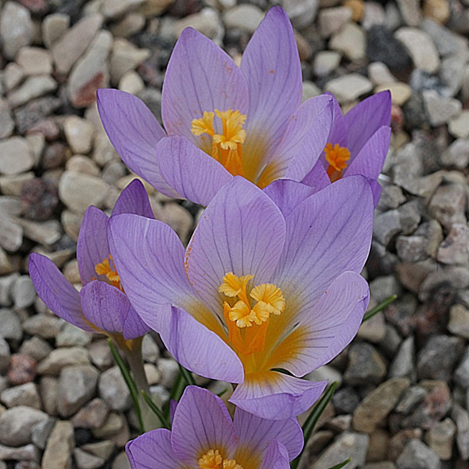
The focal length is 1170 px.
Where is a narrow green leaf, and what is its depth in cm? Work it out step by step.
Position in the image: (127, 382)
Opposite edges: (109, 339), (143, 431)
Size in the image = √((143 - 109)² + (431 - 339)²) = 98 px
Actual size ≈ 2.6 cm
Depth = focal length · actual size / size in the image = 1170 · 2.6 / 98 = 31.0 cm
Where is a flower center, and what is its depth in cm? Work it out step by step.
Position in the image: (248, 313)
Opposite edges: (248, 275), (250, 353)
Size in the image = √((250 - 248)² + (353 - 275)²) = 78 px
Actual size ≈ 1.7 cm
Depth = focal length · actual size / size in the image = 1170 · 1.7 / 78 = 25.5 cm
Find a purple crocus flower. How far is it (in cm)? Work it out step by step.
Position in the image: (255, 285)
Opposite edges: (136, 308), (363, 265)
Size in the image = √((363 - 136)² + (308 - 265)²) = 231 px
Actual size ≈ 5.0 cm
Depth = focal length · actual size / size in the image = 1170 · 5.0 / 231 = 25.3 cm
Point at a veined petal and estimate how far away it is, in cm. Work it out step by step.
Position in the image: (270, 81)
Opposite edges: (250, 179), (278, 7)
Size in the image = √((278 - 250)² + (179 - 7)²) = 174 px
Actual size ≈ 4.2 cm
Depth = focal length · actual size / size in the image = 1170 · 4.2 / 174 = 28.2 cm
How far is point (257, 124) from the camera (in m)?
0.292
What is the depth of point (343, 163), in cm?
28.3
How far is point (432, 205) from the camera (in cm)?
31.4
